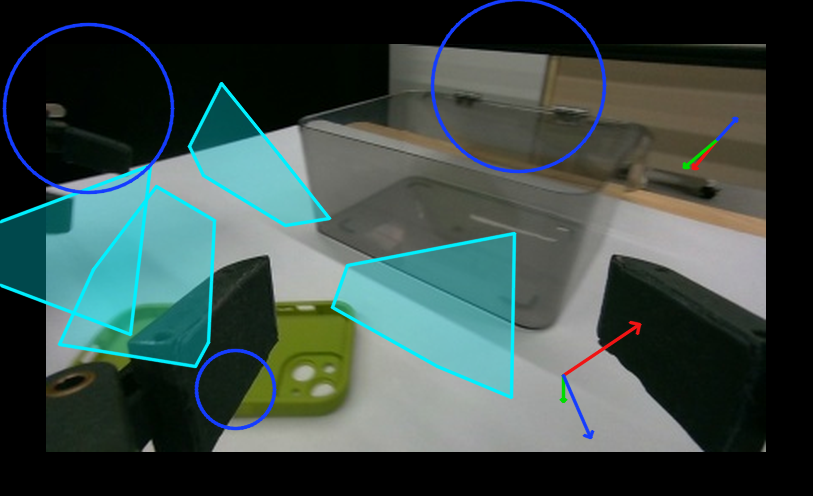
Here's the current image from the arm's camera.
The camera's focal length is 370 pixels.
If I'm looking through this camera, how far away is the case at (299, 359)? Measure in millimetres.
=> 216 mm.
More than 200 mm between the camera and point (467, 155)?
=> Yes.
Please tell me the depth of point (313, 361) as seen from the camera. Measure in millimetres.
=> 214 mm.
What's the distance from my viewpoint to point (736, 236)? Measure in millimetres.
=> 331 mm.
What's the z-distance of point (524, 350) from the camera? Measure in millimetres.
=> 222 mm.
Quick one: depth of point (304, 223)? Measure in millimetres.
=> 352 mm.
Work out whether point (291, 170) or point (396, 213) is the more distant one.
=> Point (291, 170).
